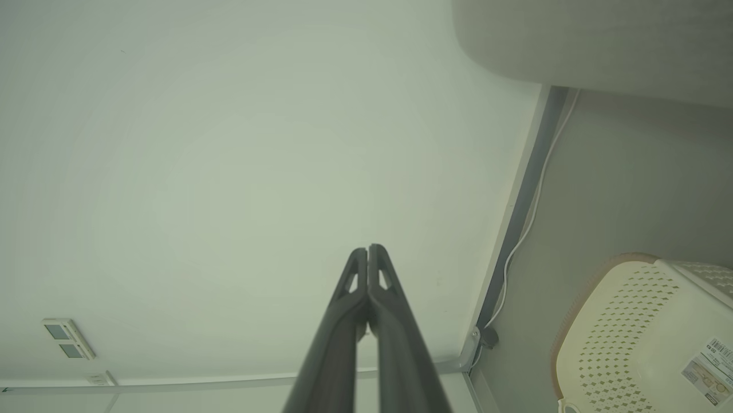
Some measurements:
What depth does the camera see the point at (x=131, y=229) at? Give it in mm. 672 mm.
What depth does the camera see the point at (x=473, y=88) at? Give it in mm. 609 mm.
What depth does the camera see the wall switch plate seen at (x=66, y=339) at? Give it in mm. 818 mm.
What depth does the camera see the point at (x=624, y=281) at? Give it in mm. 387 mm.
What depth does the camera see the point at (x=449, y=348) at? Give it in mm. 1051 mm.
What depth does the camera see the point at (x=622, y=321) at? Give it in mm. 435 mm.
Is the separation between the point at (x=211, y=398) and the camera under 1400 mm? Yes.
